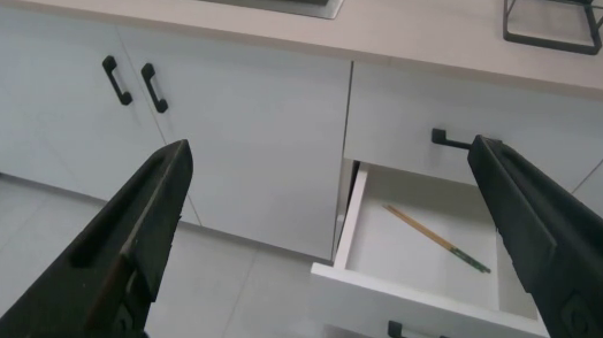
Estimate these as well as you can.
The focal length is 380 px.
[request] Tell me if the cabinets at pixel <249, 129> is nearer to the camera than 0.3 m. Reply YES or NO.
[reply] NO
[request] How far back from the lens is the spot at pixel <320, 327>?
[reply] Approx. 0.995 m
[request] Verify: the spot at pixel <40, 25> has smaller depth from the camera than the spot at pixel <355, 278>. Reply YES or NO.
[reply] NO
